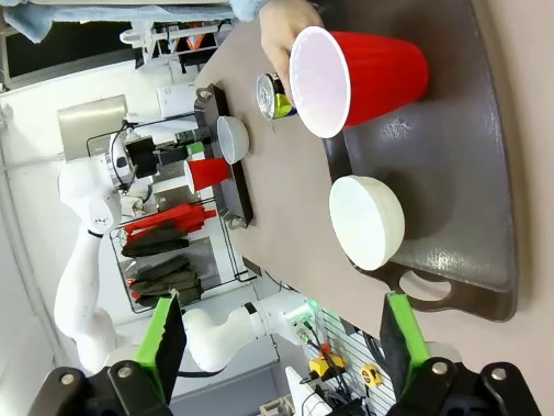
**Nearer to camera: the surface at [473, 177], or the surface at [3, 325]?**
the surface at [473, 177]

**What distance is there between the surface at [245, 102] and the surface at [414, 276]?**
56.2 centimetres

**Which is the closer of the two, the surface at [464, 283] or the surface at [245, 102]?**
the surface at [464, 283]

**Tell me: the surface at [26, 141] or the surface at [414, 276], which is nearer the camera?**
the surface at [414, 276]

**what is distance of the surface at [136, 312] to the camera**
437.5 centimetres

**Kindly provide the distance between the surface at [464, 283] and the surface at [473, 177].**
11.8 centimetres

**dist the surface at [26, 141] to the surface at [3, 325]?**
208.0 centimetres

